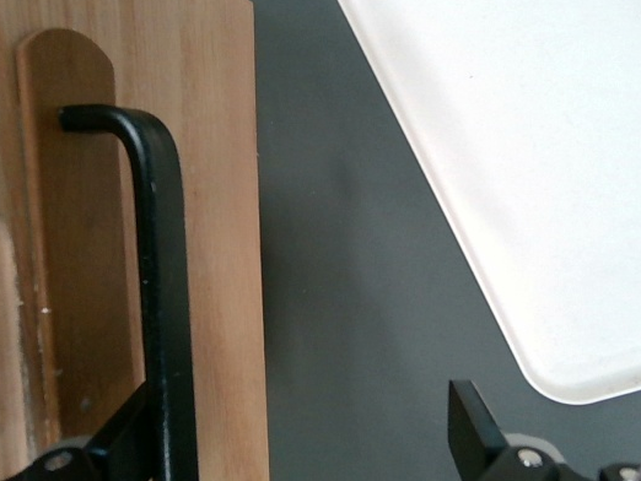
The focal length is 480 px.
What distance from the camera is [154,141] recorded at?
0.13 meters

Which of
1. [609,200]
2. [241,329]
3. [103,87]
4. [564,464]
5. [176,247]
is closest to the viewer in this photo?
[564,464]

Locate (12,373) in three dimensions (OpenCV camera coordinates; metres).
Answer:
(-0.079, 0.034, 0.124)

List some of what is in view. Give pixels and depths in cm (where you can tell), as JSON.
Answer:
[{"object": "cream tray", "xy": [574, 153], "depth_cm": 32.3}, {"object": "thin black wire handle", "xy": [166, 301]}]

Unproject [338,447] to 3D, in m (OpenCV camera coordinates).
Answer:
(0.017, 0.191, 0.439)

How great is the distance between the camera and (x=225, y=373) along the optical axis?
205 millimetres

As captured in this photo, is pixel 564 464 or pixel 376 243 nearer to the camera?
pixel 564 464

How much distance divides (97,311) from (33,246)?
27mm

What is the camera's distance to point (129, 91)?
0.17 m

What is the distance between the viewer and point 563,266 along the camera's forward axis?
336mm

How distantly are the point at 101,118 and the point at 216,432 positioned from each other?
13.2 cm

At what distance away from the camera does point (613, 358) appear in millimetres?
331

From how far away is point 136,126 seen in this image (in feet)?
0.42

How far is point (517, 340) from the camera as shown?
35.6cm

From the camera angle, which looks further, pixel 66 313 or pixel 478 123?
pixel 478 123

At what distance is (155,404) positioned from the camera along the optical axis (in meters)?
0.12

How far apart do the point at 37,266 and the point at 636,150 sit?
0.34m

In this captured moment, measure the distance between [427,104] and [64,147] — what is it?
0.921 feet
